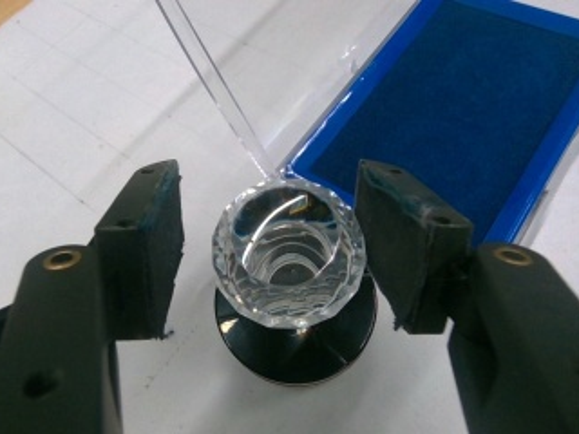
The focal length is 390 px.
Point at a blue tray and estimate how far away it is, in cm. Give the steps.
Pixel: (462, 109)
Endpoints: (379, 56), (557, 160)
Size in pixels = √((557 - 379)² + (160 - 56)²) = 206 px
True size ≈ 8.1 cm
Distance = focal length · true size / size in pixels = 390 · 8.1 / 206 = 15.3 cm
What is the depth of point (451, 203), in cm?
14.1
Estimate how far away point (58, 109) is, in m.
0.21
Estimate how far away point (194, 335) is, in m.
0.15
